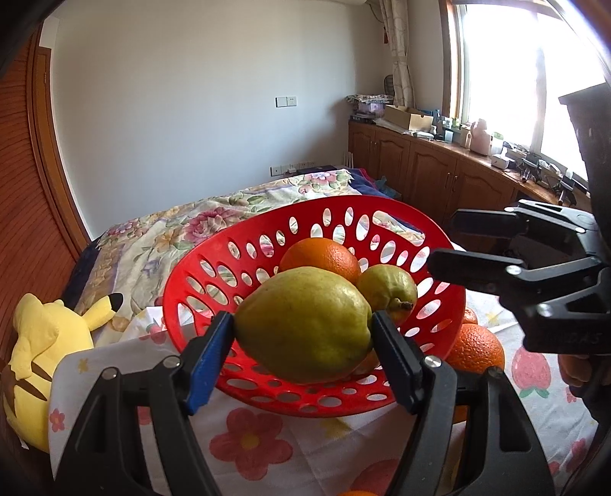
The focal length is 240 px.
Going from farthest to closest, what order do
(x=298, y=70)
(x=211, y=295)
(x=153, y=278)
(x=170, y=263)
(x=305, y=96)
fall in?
(x=305, y=96)
(x=298, y=70)
(x=170, y=263)
(x=153, y=278)
(x=211, y=295)

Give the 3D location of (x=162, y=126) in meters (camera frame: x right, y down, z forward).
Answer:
(-1.029, -0.934, 1.304)

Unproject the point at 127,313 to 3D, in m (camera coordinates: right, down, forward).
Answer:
(-0.524, 0.178, 0.539)

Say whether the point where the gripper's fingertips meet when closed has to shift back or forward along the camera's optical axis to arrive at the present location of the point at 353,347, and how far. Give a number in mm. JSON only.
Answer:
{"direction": "back", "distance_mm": 40}

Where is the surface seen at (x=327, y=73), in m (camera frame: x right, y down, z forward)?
(0.199, -1.494, 1.511)

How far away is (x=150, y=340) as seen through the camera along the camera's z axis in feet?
0.72

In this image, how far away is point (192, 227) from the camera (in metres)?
0.91

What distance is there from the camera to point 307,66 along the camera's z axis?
56.26 inches

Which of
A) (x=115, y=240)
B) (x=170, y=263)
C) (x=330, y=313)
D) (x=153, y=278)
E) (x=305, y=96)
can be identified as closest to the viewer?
(x=330, y=313)

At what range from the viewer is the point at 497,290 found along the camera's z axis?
7.8 centimetres

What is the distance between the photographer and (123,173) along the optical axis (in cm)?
134.8

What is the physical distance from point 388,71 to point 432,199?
1389mm

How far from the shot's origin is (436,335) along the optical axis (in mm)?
143

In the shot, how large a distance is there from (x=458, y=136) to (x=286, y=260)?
1.69 meters

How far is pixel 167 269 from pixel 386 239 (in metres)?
0.73

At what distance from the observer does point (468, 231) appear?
0.14 metres

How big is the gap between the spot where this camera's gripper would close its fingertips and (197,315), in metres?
0.09

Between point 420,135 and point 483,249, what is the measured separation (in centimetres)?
82.4

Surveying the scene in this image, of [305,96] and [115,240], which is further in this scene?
[305,96]

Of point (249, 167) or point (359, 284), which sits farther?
point (249, 167)

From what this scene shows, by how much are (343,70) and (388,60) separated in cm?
50.1

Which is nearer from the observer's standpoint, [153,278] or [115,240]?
[153,278]

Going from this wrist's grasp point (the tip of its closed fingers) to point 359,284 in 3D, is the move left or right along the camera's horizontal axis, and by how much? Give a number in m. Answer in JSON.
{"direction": "right", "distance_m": 0.046}

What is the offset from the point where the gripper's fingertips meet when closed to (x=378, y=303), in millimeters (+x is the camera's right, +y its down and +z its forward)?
(57, 3, 38)

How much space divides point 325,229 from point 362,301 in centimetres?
18.3

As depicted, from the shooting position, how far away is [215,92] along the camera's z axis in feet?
4.34

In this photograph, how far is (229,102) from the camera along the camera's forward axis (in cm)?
141.4
